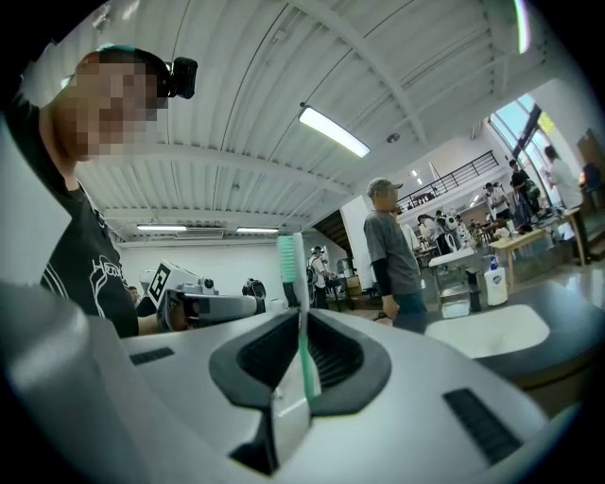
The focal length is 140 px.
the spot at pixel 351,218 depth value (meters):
3.51
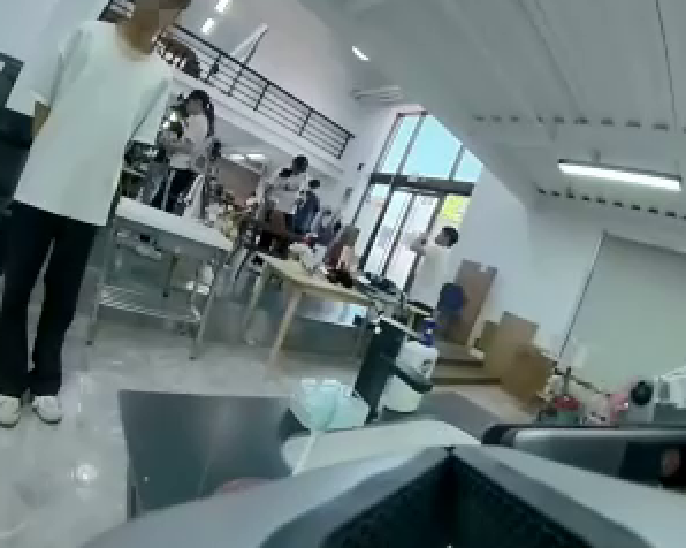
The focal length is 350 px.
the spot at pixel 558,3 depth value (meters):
1.45
